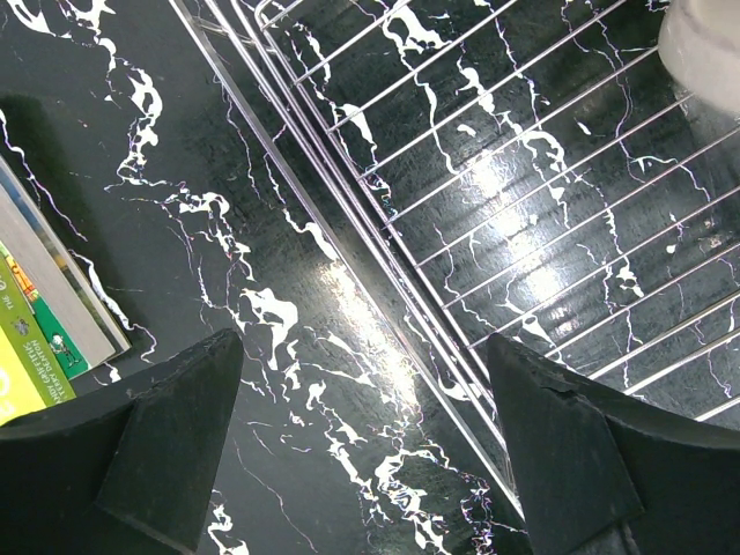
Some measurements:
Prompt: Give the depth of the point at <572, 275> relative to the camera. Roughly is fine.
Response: 29 cm

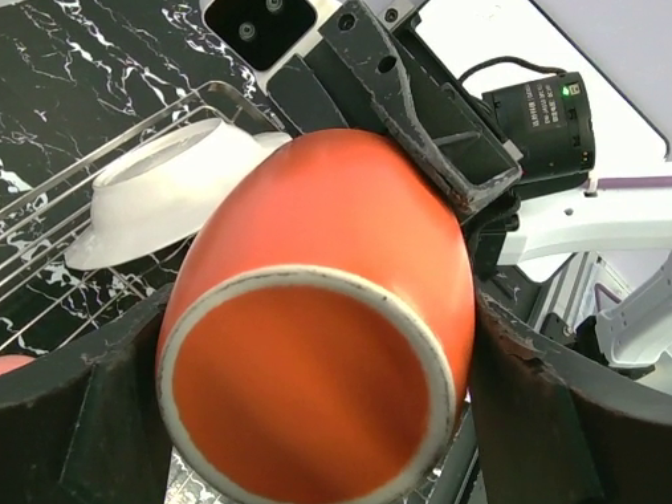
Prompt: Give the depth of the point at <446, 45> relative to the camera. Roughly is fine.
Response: 73 cm

